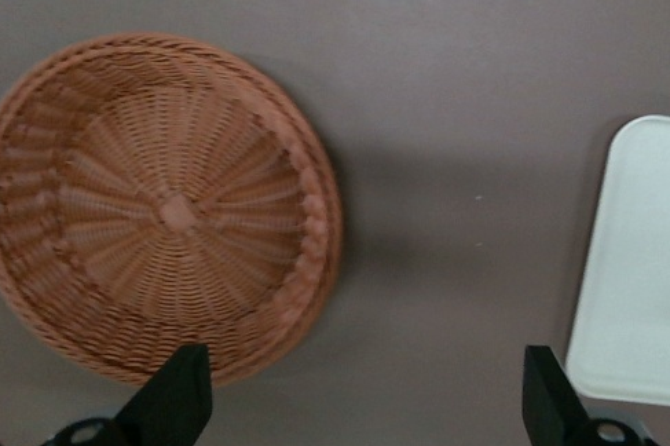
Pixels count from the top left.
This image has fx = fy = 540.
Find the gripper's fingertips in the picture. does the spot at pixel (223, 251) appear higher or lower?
Higher
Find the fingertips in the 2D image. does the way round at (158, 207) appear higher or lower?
Higher
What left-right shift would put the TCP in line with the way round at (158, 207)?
205 millimetres to the left
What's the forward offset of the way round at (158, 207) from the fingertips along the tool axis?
Approx. 300 millimetres
